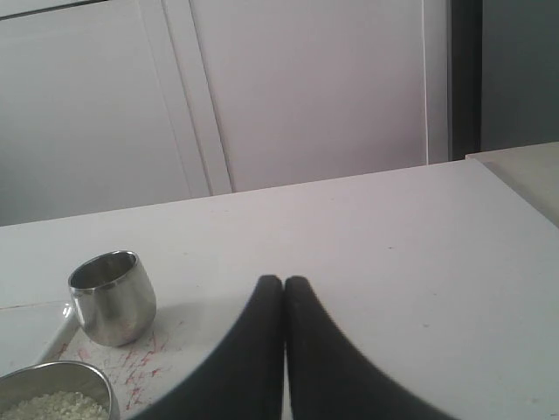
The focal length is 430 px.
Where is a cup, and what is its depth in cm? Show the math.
Position in the image: (111, 290)
Edge pixels: (97, 256), (129, 342)
Size in pixels = √((129 − 97)² + (342 − 256)²) = 92 px
True size ≈ 9.6 cm
Depth = focal length × true size / size in pixels = 430 × 9.6 / 92 = 44.9 cm
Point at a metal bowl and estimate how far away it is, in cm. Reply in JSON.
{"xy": [68, 376], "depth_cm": 32.9}
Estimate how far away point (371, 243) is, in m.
0.563
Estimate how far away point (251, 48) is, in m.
1.063
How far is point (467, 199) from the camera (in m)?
0.642
